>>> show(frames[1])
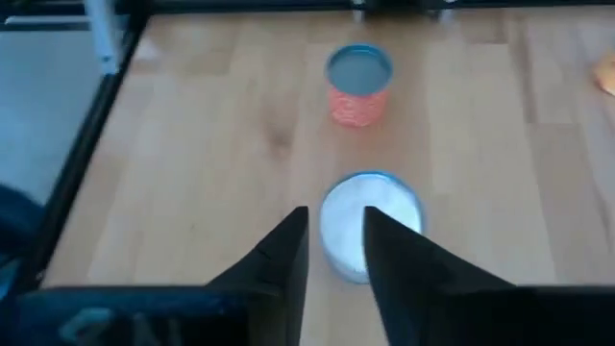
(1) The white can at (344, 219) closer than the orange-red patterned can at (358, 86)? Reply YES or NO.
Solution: YES
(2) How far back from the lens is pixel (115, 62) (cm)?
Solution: Around 40.3 cm
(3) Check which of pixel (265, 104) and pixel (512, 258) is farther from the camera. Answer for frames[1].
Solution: Pixel (265, 104)
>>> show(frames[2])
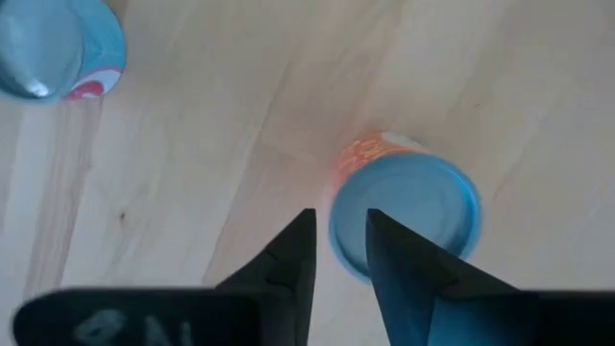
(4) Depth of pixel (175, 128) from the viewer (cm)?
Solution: Around 18.9 cm
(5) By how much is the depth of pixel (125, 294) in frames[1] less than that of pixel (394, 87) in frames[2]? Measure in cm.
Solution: 14.0 cm
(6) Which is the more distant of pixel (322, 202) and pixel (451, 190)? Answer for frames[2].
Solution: Pixel (322, 202)
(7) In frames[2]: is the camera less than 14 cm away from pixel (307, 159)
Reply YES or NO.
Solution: NO
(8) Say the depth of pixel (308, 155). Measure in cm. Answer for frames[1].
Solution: Around 32.8 cm
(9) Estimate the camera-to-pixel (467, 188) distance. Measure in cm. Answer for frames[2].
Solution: Around 13.1 cm
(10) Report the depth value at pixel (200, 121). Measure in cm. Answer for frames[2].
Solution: Around 18.6 cm
